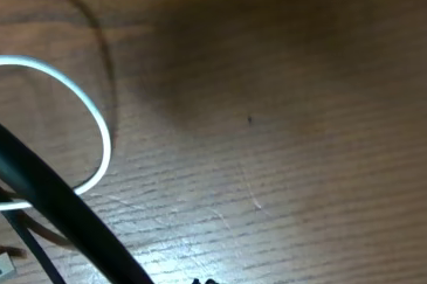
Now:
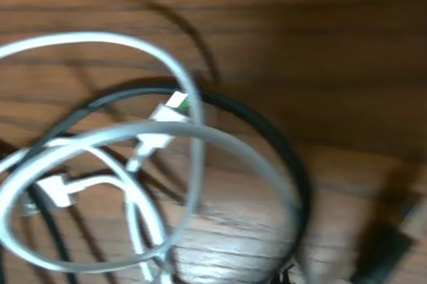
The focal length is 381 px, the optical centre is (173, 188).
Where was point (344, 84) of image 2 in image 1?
out of view
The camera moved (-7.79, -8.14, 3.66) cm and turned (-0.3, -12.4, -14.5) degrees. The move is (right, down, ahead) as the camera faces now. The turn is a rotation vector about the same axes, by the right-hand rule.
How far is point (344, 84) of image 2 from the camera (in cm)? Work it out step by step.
Match in image 1: out of view, so can't triangulate
Depth by eye ~ 12.1 cm
